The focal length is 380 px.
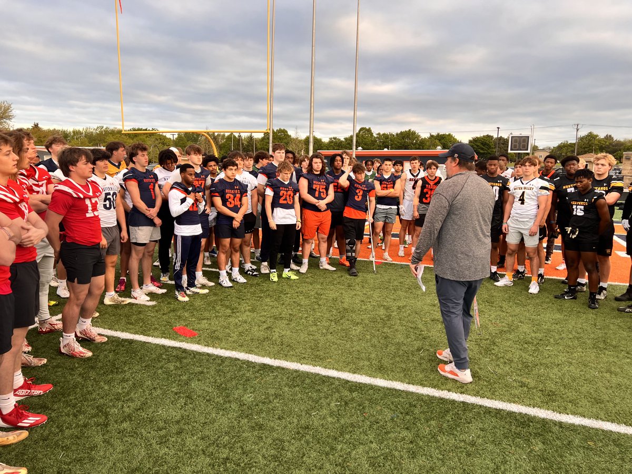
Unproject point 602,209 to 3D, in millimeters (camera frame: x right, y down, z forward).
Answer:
(3962, -375, 5184)

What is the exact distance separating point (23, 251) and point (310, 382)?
2470 millimetres

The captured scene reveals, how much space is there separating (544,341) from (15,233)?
200 inches

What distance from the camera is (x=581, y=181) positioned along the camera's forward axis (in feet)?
17.3

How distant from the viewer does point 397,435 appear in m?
2.75

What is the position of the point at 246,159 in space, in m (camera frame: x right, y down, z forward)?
(-1.33, -1.48, 7.13)

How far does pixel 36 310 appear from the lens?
2.91m

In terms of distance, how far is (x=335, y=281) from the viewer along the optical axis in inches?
256

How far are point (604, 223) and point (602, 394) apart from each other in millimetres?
2870

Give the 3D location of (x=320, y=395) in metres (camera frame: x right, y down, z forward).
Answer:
(0.04, 1.36, 3.21)

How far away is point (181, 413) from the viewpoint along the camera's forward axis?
294 centimetres

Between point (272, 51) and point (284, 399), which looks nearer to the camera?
point (284, 399)

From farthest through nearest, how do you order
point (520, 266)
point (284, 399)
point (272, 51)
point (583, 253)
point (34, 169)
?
1. point (272, 51)
2. point (520, 266)
3. point (583, 253)
4. point (34, 169)
5. point (284, 399)

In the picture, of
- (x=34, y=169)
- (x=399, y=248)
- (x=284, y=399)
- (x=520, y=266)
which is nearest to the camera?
(x=284, y=399)

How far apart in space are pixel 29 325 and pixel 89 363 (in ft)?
3.58

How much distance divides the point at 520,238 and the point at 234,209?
472cm

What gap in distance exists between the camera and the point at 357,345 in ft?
13.7

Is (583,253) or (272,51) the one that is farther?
(272,51)

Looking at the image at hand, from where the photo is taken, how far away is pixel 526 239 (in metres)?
6.07

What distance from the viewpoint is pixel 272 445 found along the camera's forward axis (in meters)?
2.62

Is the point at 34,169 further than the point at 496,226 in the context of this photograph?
No

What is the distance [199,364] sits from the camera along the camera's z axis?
3.68 metres

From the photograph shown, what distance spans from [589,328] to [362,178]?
4168 mm
